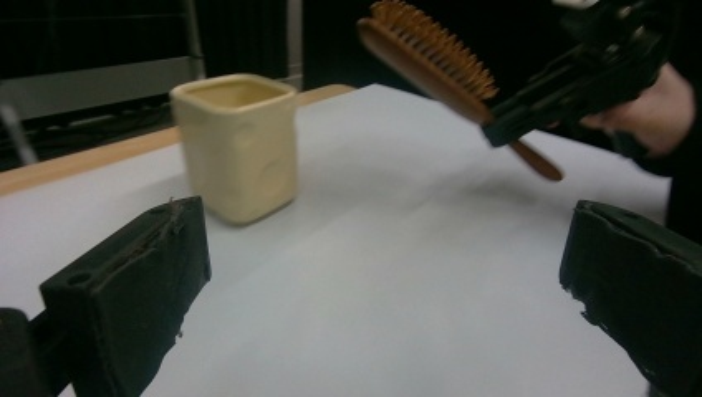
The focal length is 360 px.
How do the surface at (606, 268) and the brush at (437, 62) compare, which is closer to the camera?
the surface at (606, 268)
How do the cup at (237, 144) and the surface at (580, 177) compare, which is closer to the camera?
the cup at (237, 144)
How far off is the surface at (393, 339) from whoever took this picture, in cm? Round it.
roughly 24 centimetres
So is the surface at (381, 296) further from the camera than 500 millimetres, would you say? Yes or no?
no
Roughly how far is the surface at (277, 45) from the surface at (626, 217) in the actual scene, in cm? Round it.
roughly 263 centimetres
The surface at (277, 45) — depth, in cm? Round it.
roughly 242 centimetres
